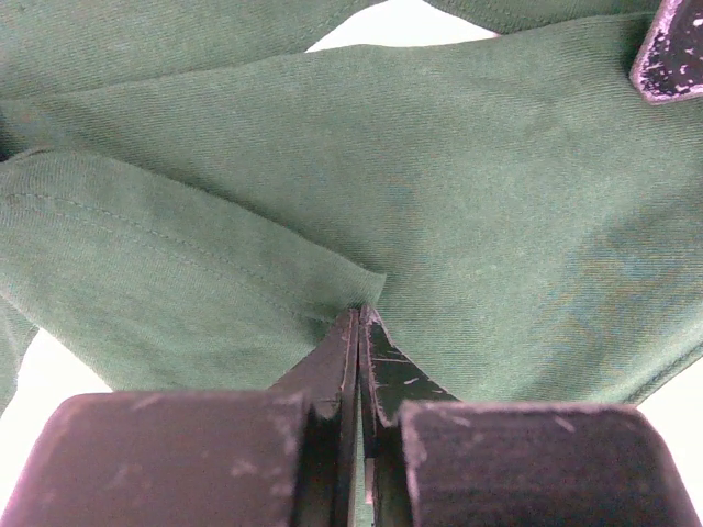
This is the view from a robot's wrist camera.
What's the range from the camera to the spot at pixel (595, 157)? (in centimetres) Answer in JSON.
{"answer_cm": 13.0}
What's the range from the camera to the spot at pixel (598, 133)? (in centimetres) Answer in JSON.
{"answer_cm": 12.7}
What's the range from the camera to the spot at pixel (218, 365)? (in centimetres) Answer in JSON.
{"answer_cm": 15.7}
